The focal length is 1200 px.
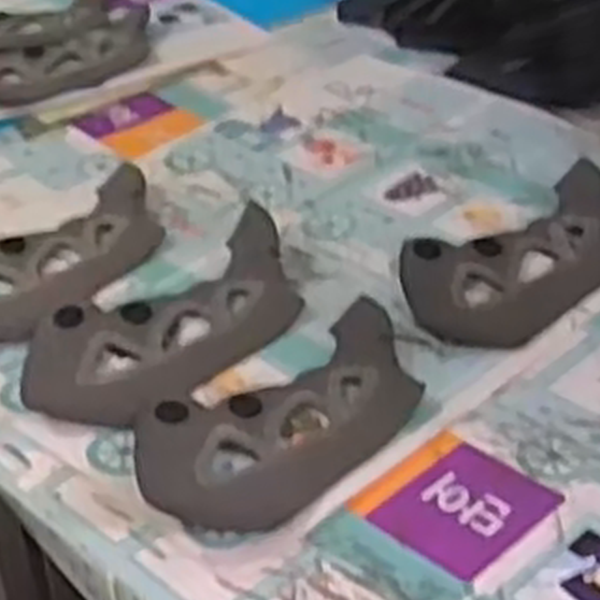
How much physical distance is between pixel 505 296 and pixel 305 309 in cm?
13.4

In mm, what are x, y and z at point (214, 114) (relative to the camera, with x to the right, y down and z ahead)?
(-73, -157, 1052)

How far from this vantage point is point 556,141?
999 mm

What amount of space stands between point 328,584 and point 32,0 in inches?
33.99

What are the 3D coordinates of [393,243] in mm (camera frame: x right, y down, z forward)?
(67, -39, 859)

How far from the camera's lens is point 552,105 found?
1092mm

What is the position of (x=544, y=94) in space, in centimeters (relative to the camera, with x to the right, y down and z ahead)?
(22.0, -18.3, 109.0)

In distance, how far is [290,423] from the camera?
27.56 inches

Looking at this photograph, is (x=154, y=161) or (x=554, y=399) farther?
(x=154, y=161)

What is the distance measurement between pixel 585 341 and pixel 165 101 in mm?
475

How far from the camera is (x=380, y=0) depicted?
49.43 inches

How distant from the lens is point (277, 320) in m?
0.79

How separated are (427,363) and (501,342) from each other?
61mm

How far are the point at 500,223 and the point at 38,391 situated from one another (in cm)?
36.2

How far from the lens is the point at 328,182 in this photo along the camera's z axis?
3.108 feet

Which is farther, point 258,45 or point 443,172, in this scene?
point 258,45

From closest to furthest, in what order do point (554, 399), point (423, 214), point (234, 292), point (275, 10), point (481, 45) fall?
1. point (554, 399)
2. point (234, 292)
3. point (423, 214)
4. point (481, 45)
5. point (275, 10)

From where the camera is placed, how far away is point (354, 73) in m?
1.11

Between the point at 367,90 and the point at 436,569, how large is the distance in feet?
1.91

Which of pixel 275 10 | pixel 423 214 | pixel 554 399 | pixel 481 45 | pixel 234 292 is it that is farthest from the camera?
pixel 275 10

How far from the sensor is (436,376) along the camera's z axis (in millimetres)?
726

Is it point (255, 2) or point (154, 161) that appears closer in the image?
point (154, 161)

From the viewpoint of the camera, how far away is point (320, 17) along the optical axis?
4.028 feet
